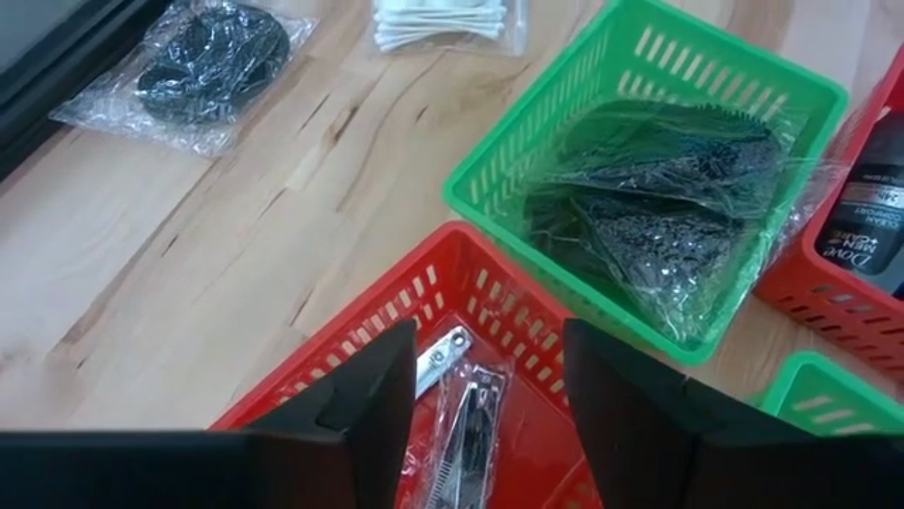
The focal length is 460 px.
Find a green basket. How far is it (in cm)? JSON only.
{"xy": [647, 54], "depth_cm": 23.6}
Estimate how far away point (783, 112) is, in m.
0.208
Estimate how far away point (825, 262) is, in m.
0.165
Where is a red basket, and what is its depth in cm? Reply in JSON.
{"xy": [454, 284], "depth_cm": 19.5}
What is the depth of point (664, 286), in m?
0.166
